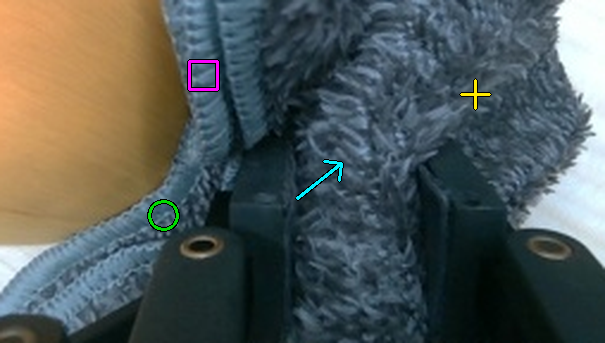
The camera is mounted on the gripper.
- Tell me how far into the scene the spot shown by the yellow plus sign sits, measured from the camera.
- 0.094 m
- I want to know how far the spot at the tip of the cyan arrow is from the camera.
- 0.083 m
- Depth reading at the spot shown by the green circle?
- 0.097 m
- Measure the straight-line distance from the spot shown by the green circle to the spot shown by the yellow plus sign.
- 0.062 m
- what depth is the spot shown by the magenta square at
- 0.080 m
